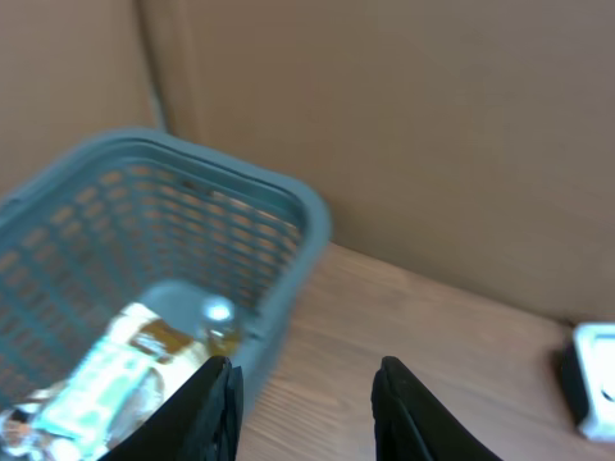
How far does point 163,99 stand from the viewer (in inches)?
28.49

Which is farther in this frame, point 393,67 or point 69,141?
point 69,141

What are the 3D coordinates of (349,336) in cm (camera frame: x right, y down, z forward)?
(6.2, 15.9, 62.7)

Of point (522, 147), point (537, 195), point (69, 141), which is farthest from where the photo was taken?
point (69, 141)

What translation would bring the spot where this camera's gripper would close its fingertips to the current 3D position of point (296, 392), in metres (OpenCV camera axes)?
(-0.012, 0.187, 0.470)

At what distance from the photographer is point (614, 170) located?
47.7cm

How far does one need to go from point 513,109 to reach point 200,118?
1.589ft

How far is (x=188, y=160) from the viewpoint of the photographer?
1.511ft

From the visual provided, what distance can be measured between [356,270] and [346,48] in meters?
0.354

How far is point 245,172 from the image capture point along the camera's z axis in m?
0.437

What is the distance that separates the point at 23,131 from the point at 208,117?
0.272 meters

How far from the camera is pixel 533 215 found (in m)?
0.560

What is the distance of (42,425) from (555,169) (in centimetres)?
65.6

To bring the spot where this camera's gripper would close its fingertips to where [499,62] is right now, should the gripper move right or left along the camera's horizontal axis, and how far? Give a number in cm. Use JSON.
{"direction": "right", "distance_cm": 21.1}

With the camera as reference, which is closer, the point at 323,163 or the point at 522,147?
the point at 522,147

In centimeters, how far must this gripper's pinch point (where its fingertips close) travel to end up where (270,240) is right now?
38.5

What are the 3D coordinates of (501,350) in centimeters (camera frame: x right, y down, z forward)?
(28.8, 17.8, 62.3)

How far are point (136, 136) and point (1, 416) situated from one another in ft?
1.140

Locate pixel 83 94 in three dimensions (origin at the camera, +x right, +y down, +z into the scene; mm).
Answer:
(-335, -204, 611)

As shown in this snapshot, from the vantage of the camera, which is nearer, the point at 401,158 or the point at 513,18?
the point at 513,18

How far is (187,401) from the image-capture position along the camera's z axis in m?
0.071

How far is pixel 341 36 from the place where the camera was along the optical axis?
51.2cm

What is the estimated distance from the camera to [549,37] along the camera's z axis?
16.55 inches

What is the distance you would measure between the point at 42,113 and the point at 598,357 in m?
0.800

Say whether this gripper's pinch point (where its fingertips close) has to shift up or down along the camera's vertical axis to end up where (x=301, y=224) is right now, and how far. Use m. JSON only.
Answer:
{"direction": "up", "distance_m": 0.040}

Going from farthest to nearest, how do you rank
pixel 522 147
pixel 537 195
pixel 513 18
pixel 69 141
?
1. pixel 69 141
2. pixel 537 195
3. pixel 522 147
4. pixel 513 18

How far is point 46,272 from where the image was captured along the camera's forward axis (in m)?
0.450
